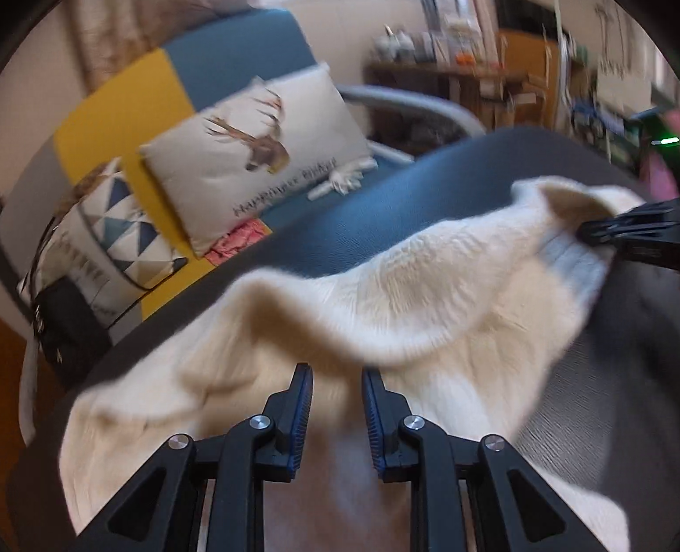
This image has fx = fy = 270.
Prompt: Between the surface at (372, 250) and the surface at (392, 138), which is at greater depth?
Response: the surface at (392, 138)

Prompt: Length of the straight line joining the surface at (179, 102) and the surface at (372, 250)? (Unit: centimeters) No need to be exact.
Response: 63 cm

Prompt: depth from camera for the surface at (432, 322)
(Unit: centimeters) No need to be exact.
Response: 13 cm

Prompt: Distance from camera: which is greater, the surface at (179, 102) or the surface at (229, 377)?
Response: the surface at (179, 102)

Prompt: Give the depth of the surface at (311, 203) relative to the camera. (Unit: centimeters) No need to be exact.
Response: 62 cm

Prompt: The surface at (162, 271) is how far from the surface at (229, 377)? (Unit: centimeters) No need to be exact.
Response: 55 cm

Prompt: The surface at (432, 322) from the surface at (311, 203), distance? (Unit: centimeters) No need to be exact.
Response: 54 cm

